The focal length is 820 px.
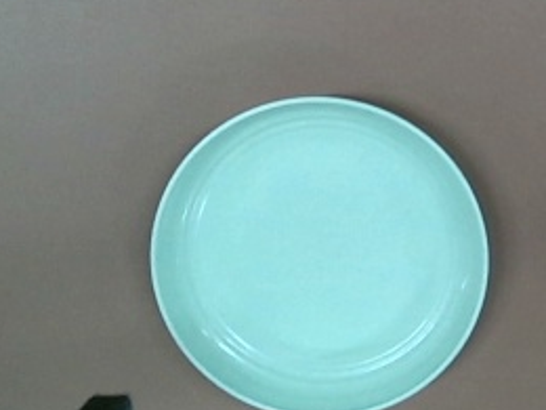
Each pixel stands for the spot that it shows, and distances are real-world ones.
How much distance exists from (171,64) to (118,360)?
0.631 ft

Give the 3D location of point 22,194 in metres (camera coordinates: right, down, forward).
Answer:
(-0.149, -0.008, 0.531)

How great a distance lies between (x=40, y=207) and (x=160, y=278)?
0.090 metres

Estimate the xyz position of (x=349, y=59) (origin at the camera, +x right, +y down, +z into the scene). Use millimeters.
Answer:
(45, -85, 474)

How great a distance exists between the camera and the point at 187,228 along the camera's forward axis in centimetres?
50.5

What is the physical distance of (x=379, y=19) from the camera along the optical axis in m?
0.464

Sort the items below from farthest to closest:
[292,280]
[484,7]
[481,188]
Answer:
[292,280]
[481,188]
[484,7]

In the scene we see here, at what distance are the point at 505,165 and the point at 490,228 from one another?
1.59 inches

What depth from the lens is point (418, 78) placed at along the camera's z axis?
18.48 inches

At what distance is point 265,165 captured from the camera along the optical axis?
495mm

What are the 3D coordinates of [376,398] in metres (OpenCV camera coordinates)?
(0.065, 0.118, 0.509)

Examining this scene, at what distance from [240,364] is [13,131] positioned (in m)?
0.196

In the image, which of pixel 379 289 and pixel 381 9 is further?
pixel 379 289

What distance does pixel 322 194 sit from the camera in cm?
49.5

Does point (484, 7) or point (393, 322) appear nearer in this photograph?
point (484, 7)

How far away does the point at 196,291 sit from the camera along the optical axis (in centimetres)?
51.7

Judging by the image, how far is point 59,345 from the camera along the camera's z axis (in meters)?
0.555

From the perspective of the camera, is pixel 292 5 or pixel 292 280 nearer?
pixel 292 5

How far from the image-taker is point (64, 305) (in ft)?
1.796

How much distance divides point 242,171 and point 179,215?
4.4 centimetres

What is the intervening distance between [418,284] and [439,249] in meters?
0.027

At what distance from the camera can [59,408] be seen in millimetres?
567

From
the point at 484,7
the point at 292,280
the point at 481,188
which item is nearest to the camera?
the point at 484,7
